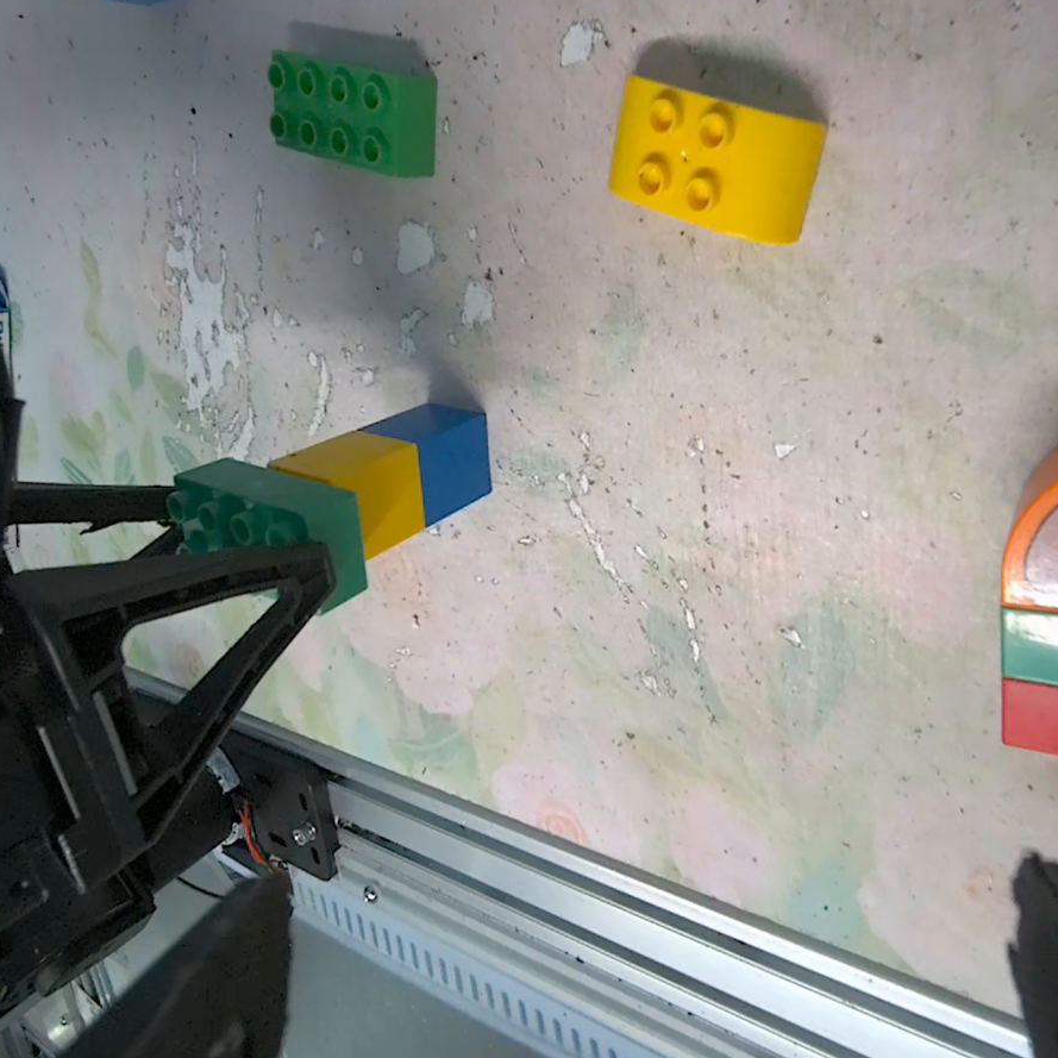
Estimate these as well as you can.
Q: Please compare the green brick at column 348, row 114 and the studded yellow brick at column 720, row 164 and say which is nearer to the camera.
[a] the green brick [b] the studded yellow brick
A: b
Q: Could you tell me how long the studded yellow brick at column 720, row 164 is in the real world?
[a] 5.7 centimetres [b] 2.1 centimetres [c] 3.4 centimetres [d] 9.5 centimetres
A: a
